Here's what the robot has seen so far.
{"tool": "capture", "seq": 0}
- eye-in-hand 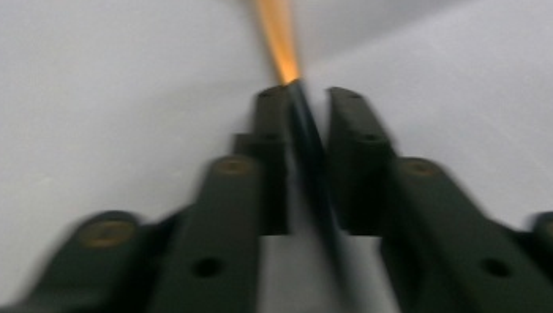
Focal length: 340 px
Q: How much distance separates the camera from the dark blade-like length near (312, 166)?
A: about 10.0 centimeters
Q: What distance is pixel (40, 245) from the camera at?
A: about 10.7 centimeters
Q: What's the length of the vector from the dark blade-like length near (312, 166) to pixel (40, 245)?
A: about 8.7 centimeters
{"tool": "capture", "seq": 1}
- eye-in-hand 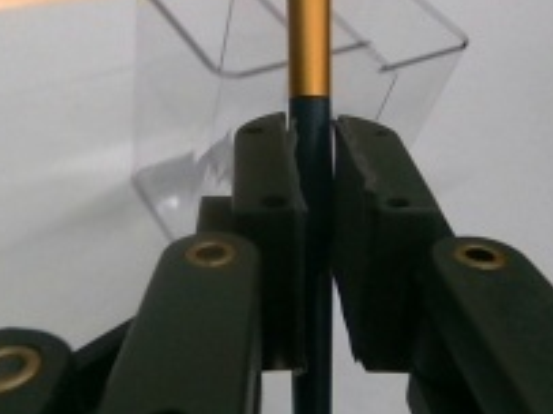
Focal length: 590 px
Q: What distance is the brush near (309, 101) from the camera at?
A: about 10.8 centimeters
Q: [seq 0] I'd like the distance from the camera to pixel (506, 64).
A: about 10.8 centimeters
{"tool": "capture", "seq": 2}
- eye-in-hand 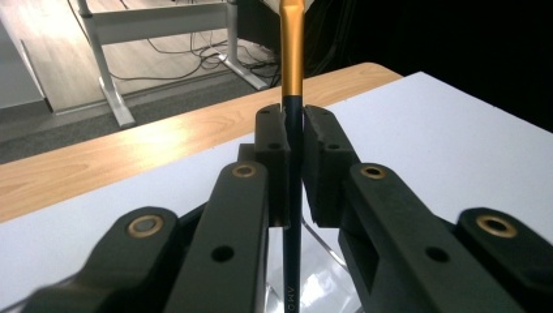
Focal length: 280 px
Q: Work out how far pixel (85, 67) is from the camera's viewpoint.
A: about 172.2 centimeters
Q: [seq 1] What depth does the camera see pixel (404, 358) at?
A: about 9.0 centimeters
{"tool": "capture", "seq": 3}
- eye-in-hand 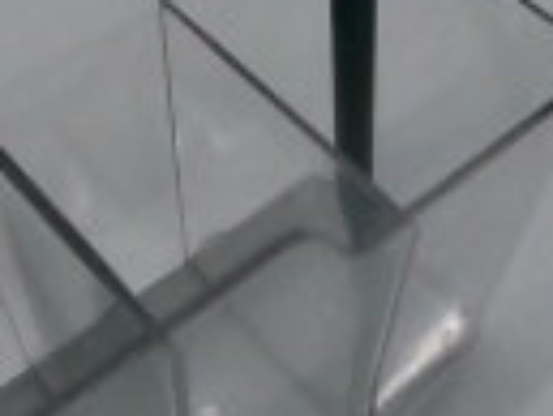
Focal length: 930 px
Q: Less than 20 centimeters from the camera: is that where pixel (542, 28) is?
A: yes
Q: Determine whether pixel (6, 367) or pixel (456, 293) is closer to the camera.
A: pixel (456, 293)
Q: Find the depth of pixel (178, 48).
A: about 16.1 centimeters
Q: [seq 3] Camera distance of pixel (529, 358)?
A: about 20.7 centimeters
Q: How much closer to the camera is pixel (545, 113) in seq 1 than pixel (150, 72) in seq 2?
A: 135.8 centimeters
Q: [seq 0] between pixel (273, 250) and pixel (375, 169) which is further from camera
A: pixel (273, 250)
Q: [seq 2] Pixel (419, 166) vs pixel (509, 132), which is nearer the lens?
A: pixel (419, 166)
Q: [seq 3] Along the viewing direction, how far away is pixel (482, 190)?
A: about 13.7 centimeters
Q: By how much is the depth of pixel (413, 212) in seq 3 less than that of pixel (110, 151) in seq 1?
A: 16.0 centimeters
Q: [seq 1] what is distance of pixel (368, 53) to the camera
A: about 20.8 centimeters
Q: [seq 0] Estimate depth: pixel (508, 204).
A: about 11.0 centimeters
